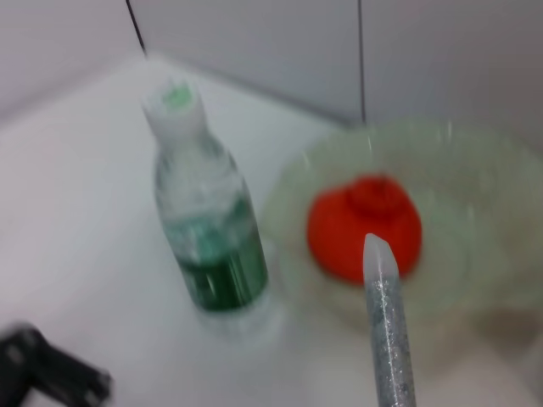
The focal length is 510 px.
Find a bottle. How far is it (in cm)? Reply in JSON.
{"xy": [204, 205], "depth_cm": 30.3}
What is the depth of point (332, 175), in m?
0.436
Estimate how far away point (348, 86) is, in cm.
52.8
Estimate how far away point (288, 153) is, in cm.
53.9
